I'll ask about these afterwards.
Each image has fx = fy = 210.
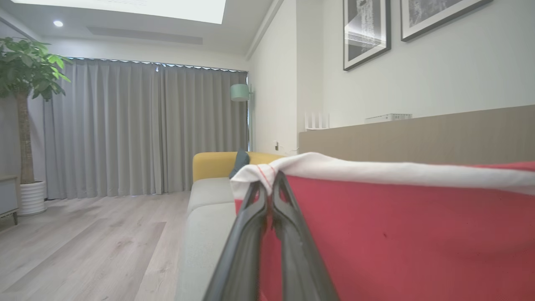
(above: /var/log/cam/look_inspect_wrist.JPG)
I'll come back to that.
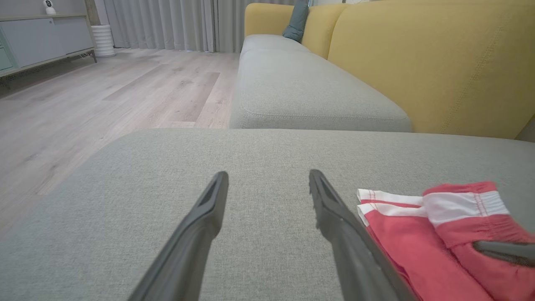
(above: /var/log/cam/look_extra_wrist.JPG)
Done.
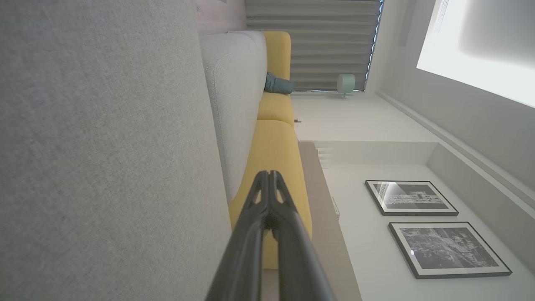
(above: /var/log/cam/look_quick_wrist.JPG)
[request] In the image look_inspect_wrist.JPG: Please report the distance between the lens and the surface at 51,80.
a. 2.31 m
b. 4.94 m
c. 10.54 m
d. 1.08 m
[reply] a.
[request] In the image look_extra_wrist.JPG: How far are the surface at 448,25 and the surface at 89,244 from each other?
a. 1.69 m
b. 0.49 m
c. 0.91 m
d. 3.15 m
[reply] c.
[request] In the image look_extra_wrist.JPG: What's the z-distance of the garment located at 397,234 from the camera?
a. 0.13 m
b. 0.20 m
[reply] b.
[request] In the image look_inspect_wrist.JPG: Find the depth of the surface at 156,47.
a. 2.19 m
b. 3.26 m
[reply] b.
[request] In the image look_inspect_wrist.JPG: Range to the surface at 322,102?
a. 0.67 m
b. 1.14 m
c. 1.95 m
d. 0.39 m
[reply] c.
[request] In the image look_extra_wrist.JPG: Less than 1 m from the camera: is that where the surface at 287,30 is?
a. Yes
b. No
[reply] b.
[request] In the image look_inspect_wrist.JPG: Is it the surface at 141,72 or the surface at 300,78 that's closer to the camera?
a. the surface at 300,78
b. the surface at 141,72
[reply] a.
